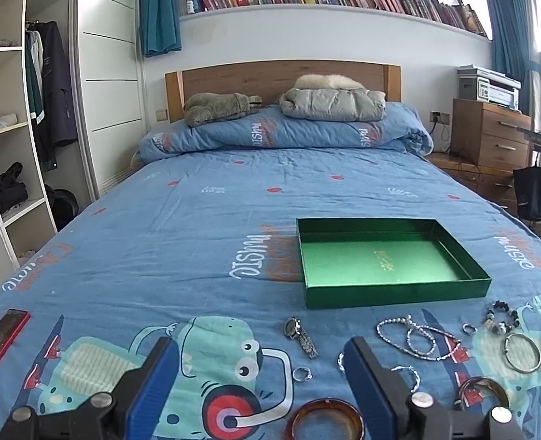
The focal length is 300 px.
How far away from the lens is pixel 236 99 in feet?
4.871

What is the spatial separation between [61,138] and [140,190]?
647 millimetres

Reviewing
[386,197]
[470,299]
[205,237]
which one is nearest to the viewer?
[470,299]

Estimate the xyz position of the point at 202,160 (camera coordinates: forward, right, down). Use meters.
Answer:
(1.332, -0.311, -0.280)

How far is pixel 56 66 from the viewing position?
104.5cm

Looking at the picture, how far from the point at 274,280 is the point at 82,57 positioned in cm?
158.6

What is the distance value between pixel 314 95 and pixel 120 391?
1.543m

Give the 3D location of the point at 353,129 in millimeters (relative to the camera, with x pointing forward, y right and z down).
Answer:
(1432, 424, -473)

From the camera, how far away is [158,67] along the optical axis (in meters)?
1.821

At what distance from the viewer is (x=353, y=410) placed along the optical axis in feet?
0.777

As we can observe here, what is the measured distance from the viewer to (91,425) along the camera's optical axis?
0.052 meters

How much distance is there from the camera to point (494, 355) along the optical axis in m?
0.271

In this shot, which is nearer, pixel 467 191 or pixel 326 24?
pixel 467 191

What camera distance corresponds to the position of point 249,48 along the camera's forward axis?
69.29 inches

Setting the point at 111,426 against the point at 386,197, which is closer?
the point at 111,426

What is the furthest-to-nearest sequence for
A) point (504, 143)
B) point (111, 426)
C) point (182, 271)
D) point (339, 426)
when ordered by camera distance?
point (504, 143), point (182, 271), point (339, 426), point (111, 426)

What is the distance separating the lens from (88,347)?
12.82 inches

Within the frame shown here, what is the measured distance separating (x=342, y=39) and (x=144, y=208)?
1.714 meters

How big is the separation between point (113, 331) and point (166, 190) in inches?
25.34

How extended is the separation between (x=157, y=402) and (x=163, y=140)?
155.5 centimetres

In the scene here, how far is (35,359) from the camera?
29.4 centimetres

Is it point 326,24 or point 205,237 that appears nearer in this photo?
point 205,237

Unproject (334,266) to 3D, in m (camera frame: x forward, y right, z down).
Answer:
(0.466, 0.103, 0.073)
